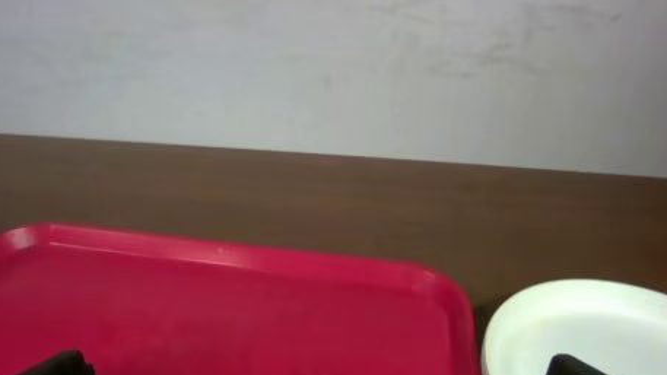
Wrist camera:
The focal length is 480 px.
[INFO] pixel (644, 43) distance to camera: 0.53 m
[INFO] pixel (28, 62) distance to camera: 0.62 m
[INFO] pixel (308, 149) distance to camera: 0.63 m
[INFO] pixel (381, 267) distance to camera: 0.38 m
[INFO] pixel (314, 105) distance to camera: 0.61 m
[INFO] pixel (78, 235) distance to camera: 0.42 m
